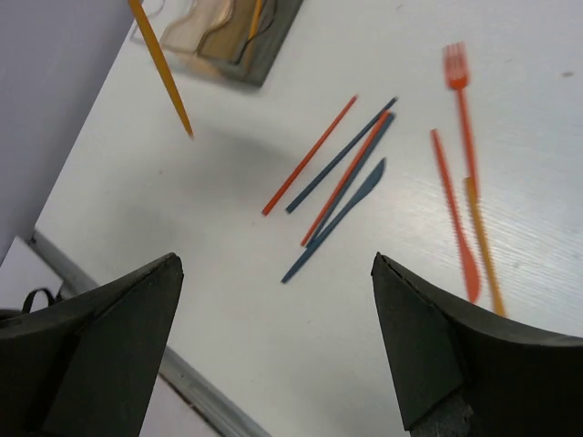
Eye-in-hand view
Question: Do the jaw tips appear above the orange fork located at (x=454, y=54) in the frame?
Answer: No.

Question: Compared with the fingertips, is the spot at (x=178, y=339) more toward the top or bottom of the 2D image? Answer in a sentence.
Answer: The spot at (x=178, y=339) is closer to the bottom edge than the fingertips.

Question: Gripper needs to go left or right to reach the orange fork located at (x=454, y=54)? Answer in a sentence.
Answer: To bring the tool in line with the orange fork located at (x=454, y=54), nudge it right.

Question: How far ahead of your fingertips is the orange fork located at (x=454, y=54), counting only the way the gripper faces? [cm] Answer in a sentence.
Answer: Only counting the approach direction, the orange fork located at (x=454, y=54) is forward of the fingertip plane by 32.2 centimeters.

